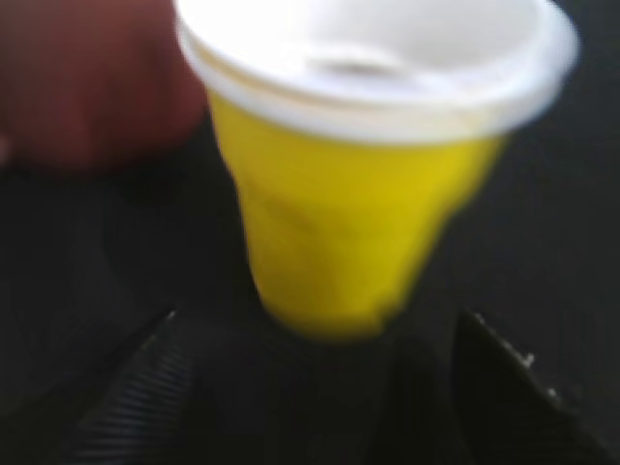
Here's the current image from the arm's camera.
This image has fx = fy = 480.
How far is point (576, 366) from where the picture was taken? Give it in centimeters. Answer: ~12.0 centimeters
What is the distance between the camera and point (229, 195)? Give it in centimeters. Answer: ~15.8 centimeters
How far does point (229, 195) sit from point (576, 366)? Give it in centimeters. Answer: ~11.0 centimeters
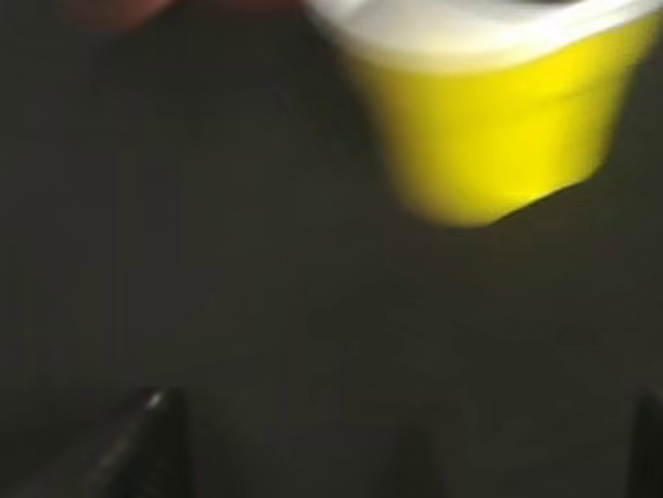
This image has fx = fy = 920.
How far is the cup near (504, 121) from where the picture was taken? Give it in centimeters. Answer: ~21.2 centimeters
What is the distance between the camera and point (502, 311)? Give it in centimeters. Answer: ~22.1 centimeters
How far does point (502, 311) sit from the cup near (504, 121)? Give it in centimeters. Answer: ~4.6 centimeters
